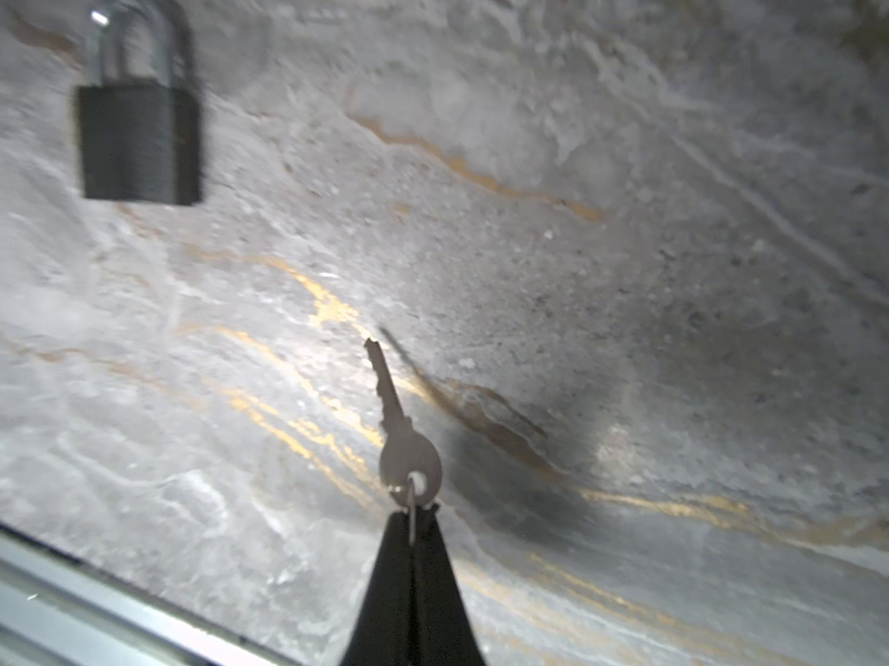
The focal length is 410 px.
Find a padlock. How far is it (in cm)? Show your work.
Pixel: (136, 116)
Edges: (74, 99), (194, 98)
Span in the image = √((194 − 74)² + (99 − 98)²) = 120 px
True span ≈ 3.2 cm
Depth = focal length × true span / span in the image = 410 × 3.2 / 120 = 10.9 cm
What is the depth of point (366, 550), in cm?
12.3
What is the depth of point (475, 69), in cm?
9.6
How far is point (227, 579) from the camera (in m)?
0.14
